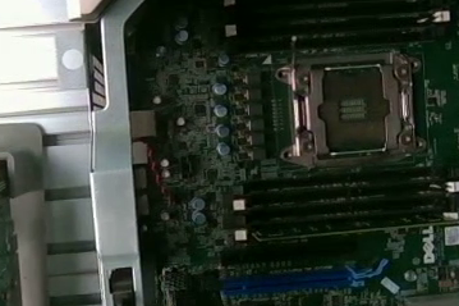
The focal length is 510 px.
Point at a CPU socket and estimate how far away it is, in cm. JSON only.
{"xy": [353, 117], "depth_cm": 34.6}
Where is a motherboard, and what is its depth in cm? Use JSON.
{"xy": [342, 138], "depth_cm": 34.7}
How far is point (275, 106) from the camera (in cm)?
34.7
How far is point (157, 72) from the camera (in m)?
0.346
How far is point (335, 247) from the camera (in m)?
0.350
